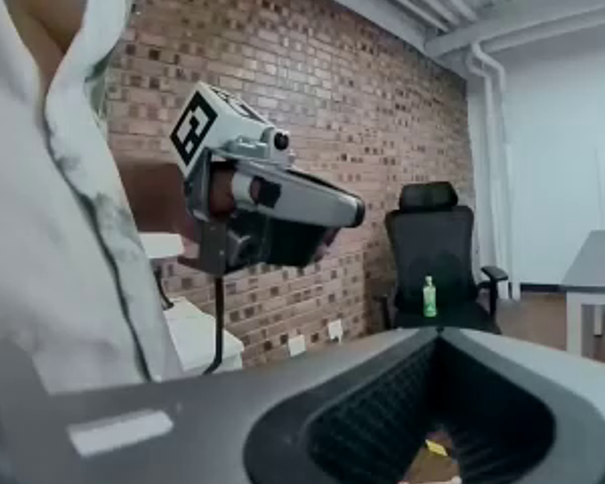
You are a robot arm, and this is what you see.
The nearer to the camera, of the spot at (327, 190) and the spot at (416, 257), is the spot at (327, 190).
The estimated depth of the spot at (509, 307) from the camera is 220 centimetres.
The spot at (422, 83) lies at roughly 209 centimetres from the camera.
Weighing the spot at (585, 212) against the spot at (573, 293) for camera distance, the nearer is the spot at (573, 293).
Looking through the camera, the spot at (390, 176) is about 193 centimetres away.
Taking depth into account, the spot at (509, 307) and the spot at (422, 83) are 208 centimetres apart.
